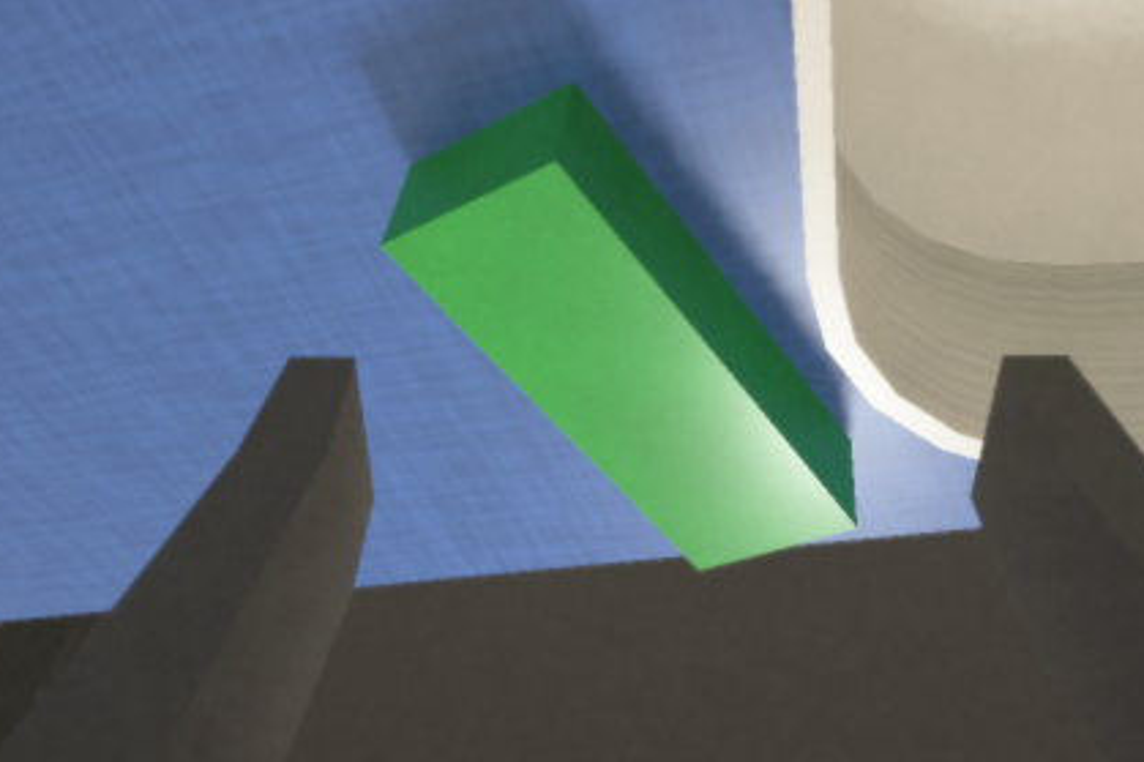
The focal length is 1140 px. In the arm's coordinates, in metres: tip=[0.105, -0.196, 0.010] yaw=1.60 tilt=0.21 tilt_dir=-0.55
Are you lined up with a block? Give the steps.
Block: pixel (623, 331)
Spot straight below the gripper: (696, 146)
Offset right in the picture ≈ -0.010 m
Offset up in the picture ≈ -0.023 m
Picture right, in the arm's axes = (cos(yaw), sin(yaw)) = (cos(1.60), sin(1.60)) = (-0.029, 1.000)
Picture up, in the arm's axes = (-sin(yaw), cos(yaw)) = (-1.000, -0.029)
Move = offset right × picture right + offset up × picture up = -0.010 × (-0.029, 1.000) + (-0.023) × (-1.000, -0.029) = (0.023, -0.009) m
Goal = tip + move = (0.105, -0.196) + (0.023, -0.009) = (0.128, -0.205) m
Distance to move = √(0.023² + (-0.009)²) = 0.025 m
Lined up (within 0.02 m)? 0.025 ≥ 0.02, so no
